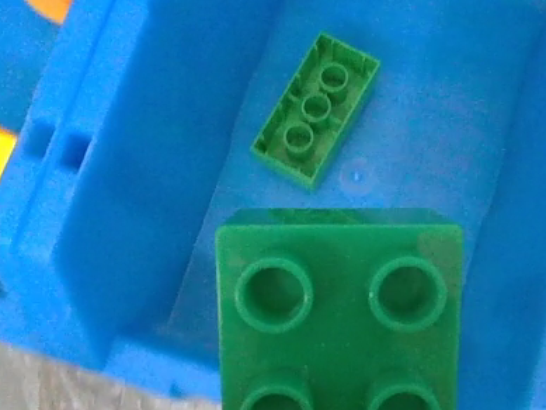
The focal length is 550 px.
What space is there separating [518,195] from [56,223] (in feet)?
0.528

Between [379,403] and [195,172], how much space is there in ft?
0.598

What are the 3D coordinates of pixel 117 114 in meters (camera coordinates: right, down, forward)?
(-0.045, -0.026, 0.167)

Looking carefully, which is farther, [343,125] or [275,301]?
[343,125]

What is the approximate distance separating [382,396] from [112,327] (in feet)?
0.498

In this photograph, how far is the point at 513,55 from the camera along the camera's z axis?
264mm

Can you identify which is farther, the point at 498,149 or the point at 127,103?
the point at 498,149

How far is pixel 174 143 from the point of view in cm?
21.2

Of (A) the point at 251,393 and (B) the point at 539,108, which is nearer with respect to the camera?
(A) the point at 251,393

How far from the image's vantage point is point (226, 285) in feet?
0.237

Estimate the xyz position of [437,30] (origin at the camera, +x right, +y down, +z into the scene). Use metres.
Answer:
(0.081, -0.086, 0.272)

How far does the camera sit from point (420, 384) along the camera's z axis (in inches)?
2.66

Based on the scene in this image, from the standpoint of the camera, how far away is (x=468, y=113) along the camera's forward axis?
10.26 inches

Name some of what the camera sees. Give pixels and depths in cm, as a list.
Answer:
- held green lego (338, 393): 7.1 cm

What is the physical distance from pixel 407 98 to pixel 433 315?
0.705ft

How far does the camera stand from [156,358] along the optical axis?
199mm

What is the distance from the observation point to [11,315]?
20.9cm

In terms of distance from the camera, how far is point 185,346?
0.731 feet
